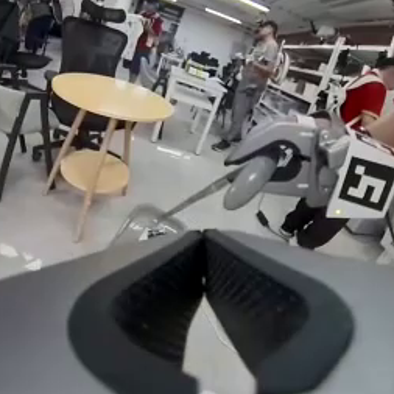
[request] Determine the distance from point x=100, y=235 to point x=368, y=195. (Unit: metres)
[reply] The distance is about 1.234 m.
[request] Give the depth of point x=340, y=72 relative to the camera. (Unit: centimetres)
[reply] Estimated at 259.4 cm.
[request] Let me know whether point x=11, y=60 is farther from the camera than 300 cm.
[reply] no
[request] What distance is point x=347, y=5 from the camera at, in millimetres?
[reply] Looks like 2175 mm.
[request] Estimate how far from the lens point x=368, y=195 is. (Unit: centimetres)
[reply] Somewhere near 22.1 cm.
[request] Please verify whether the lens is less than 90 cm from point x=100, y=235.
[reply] no
